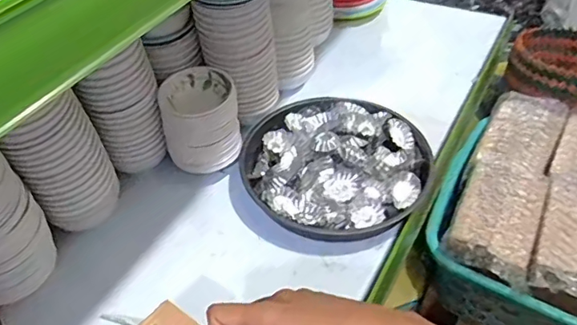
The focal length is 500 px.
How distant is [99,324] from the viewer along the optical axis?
1.609ft

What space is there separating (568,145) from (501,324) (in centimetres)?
24.6

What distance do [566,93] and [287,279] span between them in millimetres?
499

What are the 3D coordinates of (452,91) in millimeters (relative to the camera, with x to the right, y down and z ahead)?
(286, -126, 899)

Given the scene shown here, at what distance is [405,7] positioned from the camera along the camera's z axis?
86.1 centimetres

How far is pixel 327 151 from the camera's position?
0.569 meters

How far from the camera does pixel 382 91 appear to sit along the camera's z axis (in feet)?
3.058

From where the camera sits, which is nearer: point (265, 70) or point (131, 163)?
point (131, 163)

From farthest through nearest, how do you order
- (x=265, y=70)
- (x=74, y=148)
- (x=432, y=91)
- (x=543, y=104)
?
(x=432, y=91) > (x=543, y=104) > (x=265, y=70) > (x=74, y=148)

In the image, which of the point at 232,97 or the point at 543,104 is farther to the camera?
the point at 543,104

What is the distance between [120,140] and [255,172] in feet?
0.533

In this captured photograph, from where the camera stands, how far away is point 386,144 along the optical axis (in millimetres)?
602

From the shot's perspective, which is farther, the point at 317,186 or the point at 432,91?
the point at 432,91

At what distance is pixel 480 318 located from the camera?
670 millimetres

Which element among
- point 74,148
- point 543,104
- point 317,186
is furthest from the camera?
point 543,104

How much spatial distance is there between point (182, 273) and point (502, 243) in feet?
1.149

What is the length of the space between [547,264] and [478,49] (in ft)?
1.374

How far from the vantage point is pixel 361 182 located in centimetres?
55.1

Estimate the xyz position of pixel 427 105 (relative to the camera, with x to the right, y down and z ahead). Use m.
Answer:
(0.249, -0.104, 0.921)

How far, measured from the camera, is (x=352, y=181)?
0.553m

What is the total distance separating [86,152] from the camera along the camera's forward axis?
1.677 ft

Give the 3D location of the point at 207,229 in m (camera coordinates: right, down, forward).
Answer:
(-0.092, 0.076, 0.567)

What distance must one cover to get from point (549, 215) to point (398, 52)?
405 mm
